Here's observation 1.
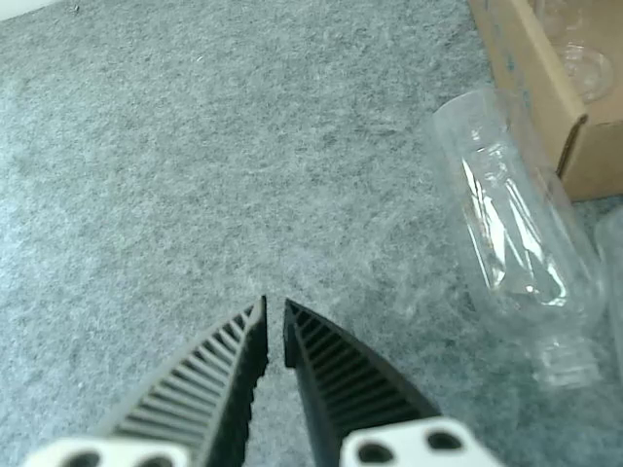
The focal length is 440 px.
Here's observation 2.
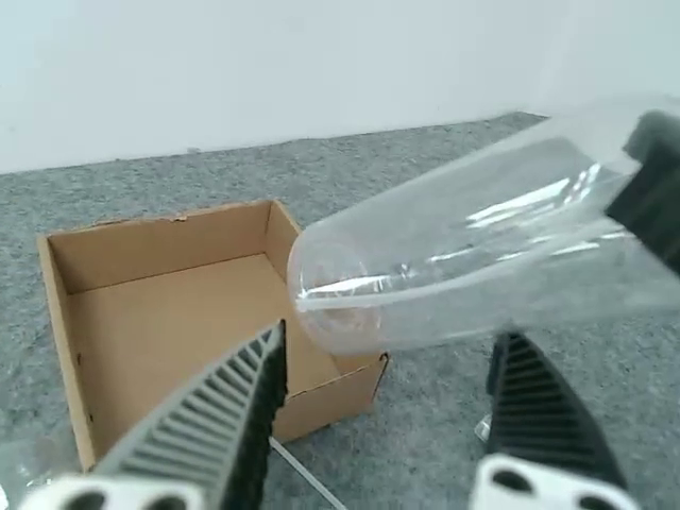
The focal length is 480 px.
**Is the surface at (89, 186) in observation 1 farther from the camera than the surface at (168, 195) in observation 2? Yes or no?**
no

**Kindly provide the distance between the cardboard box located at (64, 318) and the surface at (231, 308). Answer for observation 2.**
about 4.2 in

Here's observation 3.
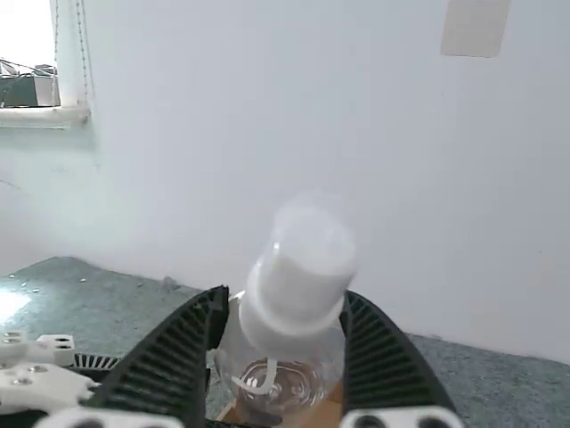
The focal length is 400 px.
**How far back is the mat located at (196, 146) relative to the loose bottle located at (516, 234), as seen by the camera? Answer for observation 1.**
about 4.6 in

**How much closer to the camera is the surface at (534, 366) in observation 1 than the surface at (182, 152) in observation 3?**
18.1 in

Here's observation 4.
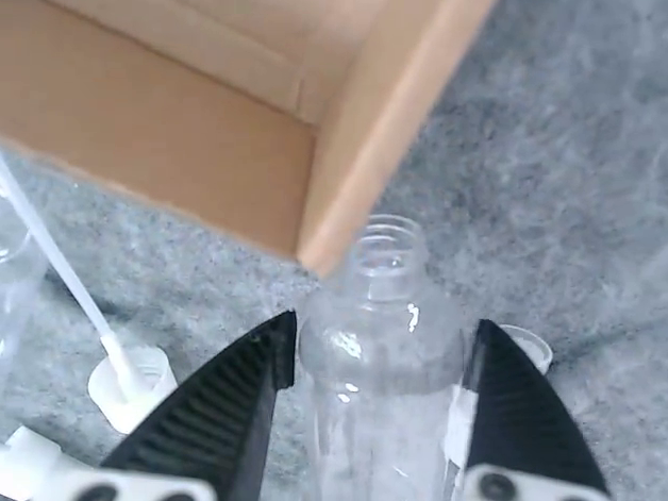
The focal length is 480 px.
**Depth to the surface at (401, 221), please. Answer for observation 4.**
about 5.0 in

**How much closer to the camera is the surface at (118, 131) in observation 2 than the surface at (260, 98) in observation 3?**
4.0 in

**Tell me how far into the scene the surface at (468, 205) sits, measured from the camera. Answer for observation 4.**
about 5.0 in

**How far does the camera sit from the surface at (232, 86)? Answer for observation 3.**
about 22.0 in

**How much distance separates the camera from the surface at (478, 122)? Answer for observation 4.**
about 4.6 in

